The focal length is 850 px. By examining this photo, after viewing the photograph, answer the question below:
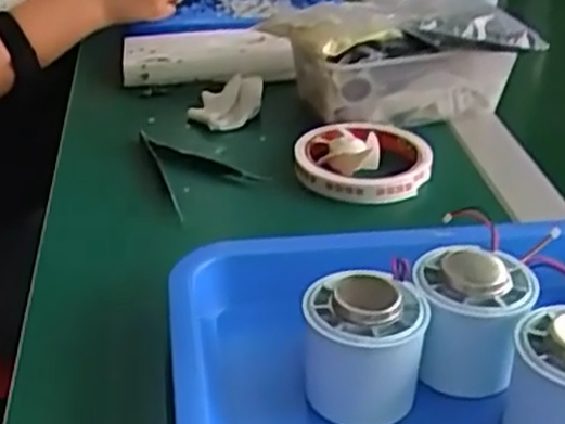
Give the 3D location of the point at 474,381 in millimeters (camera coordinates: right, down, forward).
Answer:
(89, 79, 404)

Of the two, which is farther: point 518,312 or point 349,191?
point 349,191

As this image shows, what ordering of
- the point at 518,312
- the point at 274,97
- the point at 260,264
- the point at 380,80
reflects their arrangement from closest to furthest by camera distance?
the point at 518,312
the point at 260,264
the point at 380,80
the point at 274,97

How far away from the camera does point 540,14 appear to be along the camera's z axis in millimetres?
1446

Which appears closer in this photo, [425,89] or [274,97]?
[425,89]

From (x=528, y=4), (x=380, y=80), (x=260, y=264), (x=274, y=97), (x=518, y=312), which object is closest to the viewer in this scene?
(x=518, y=312)

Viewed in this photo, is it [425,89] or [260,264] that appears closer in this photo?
[260,264]

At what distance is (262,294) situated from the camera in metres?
0.459

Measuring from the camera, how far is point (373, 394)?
0.379 meters

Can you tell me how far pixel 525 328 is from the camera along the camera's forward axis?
0.373 meters

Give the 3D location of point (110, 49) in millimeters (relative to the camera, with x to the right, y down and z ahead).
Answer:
(-155, -147, 755)

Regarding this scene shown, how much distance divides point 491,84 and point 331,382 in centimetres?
34.5

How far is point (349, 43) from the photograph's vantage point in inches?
24.28

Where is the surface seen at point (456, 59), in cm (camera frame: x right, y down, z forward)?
(12.3, -10.9, 62.5)

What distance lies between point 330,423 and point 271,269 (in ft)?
0.310

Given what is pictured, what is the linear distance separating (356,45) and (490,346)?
0.940 feet

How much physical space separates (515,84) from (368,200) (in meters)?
1.154

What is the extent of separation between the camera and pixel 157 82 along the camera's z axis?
0.702 meters

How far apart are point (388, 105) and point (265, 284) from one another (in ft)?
0.755

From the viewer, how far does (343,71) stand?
613 millimetres

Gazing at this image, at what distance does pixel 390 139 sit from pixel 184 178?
15.0cm

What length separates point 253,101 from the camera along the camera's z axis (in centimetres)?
66.6

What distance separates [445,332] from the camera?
0.396m
